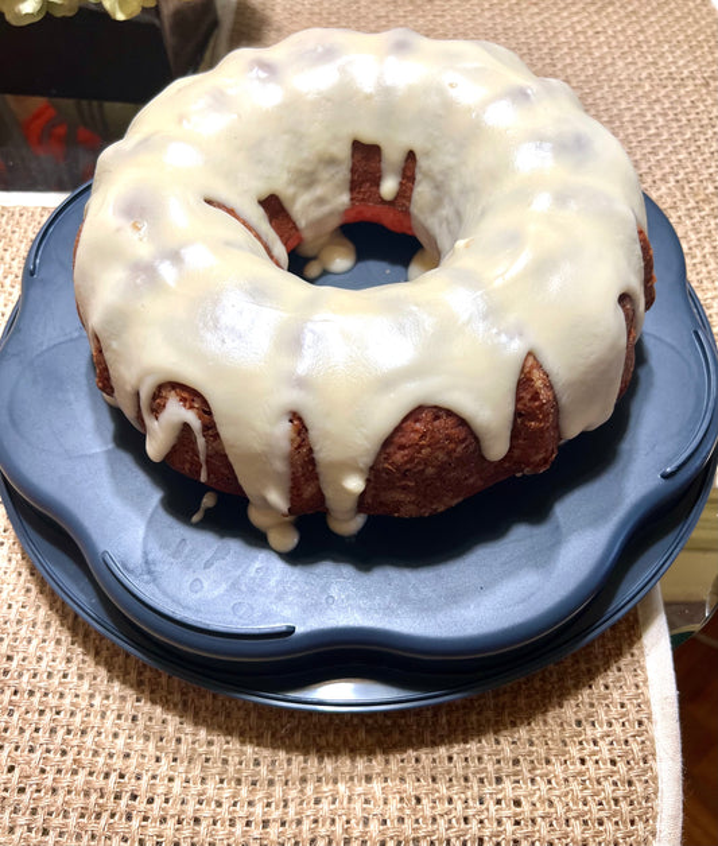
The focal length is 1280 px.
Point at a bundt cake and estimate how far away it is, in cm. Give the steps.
Location: (385, 345)
Endpoints: (78, 297), (648, 252)
Span in the image = √((648 − 78)² + (297 − 252)²) = 572 px
Physical span ≈ 24.5 cm
Depth = focal length × physical span / span in the image = 1280 × 24.5 / 572 = 54.8 cm
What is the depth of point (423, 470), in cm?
53.5
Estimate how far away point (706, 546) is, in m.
0.603
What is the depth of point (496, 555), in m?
0.555
